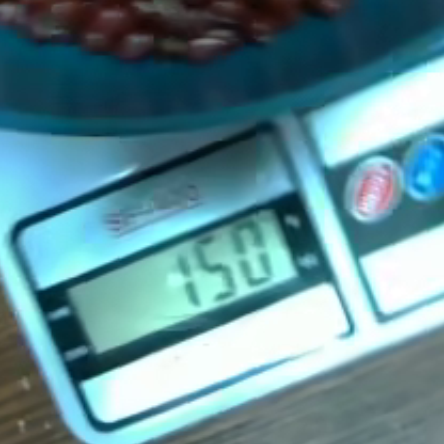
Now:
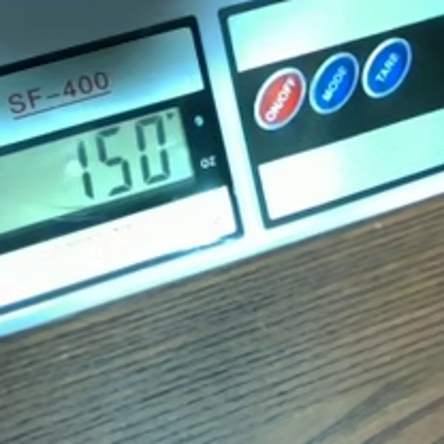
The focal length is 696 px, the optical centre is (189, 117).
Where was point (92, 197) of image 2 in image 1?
[198, 305]
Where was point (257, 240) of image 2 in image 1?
[373, 336]
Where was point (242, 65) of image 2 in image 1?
[328, 160]
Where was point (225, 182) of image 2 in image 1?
[329, 279]
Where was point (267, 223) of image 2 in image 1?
[380, 317]
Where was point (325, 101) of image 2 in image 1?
[422, 185]
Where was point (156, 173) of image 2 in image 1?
[259, 276]
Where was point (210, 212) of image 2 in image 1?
[318, 310]
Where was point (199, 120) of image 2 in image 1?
[292, 220]
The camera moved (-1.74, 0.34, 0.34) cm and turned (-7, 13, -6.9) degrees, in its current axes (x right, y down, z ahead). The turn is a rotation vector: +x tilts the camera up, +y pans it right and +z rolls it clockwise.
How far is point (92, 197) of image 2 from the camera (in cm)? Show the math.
Same point in image 1: (198, 305)
Lens distortion: small
Corrected for the turn = (198, 305) rotated by (7, -13, 6.9) degrees = (22, 210)
Disparity in x = 22 - 92 = -70 px
Pixels from centre = 22 - 189 = -167 px
Depth = (focal length · move right - pixels from centre · move ahead) / disparity = (696 · (-1.74) - (-167) · 0.34) / (-70) = (-1211.04 - (-56.78)) / (-70) = -1154.26 / (-70) = 16.5 cm
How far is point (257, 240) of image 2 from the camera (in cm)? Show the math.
Same point in image 1: (373, 336)
Lens distortion: small
Corrected for the turn = (373, 336) rotated by (7, -13, 6.9) degrees = (187, 251)
Disparity in x = 187 - 257 = -70 px
Pixels from centre = 187 - 189 = -2 px
Depth = (focal length · move right - pixels from centre · move ahead) / disparity = (696 · (-1.74) - (-2) · 0.34) / (-70) = (-1211.04 - (-0.68)) / (-70) = -1210.36 / (-70) = 17.3 cm
